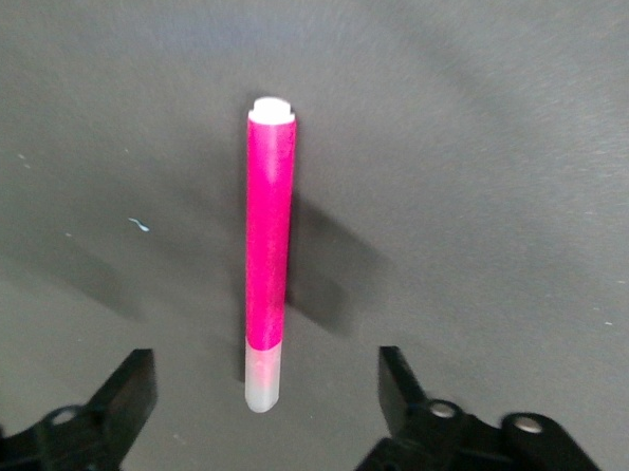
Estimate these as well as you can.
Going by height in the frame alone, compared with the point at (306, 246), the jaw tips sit lower.
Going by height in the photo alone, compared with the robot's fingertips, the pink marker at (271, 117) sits higher.
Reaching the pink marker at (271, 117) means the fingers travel 0.3 centimeters to the right, 9.9 centimeters up and 1.9 centimeters back.
